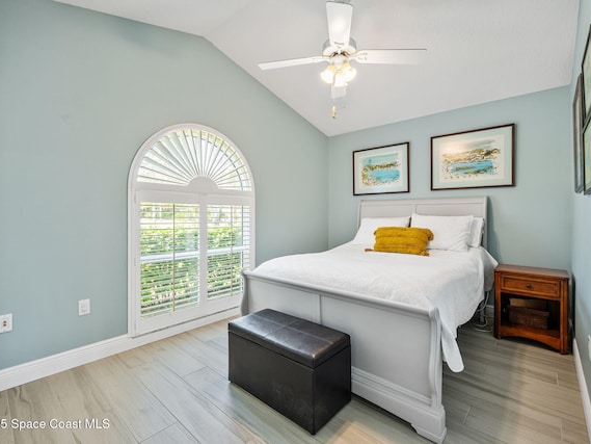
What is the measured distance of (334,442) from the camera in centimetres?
154

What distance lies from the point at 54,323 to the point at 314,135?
368 centimetres

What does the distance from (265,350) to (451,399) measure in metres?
1.22

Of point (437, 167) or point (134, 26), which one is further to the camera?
point (437, 167)

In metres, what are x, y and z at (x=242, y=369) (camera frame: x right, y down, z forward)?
(-0.35, 0.97, 1.97)

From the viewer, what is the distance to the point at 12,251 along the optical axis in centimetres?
210

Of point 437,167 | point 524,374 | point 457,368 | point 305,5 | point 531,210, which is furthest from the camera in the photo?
point 437,167

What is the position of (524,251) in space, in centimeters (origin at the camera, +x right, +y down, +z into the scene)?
(242, 31, 309)

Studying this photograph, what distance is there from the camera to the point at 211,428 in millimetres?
1661

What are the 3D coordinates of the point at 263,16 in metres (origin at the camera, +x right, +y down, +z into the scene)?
(-0.29, -1.91, 2.76)

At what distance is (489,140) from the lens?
3.26 meters

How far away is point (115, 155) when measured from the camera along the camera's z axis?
8.39ft

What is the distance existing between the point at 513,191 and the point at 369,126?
197cm

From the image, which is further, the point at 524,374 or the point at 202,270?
the point at 202,270

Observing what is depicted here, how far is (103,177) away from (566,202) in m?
4.26

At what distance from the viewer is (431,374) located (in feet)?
4.92

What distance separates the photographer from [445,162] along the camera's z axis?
358cm

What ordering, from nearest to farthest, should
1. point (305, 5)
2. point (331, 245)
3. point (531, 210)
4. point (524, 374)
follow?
point (524, 374) < point (305, 5) < point (531, 210) < point (331, 245)

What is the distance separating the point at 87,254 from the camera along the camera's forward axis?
7.96 feet

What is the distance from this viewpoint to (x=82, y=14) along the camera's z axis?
237 cm

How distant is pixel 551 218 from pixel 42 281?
4514mm

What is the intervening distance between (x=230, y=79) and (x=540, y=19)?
2.86 metres

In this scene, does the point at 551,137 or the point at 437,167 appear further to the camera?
the point at 437,167
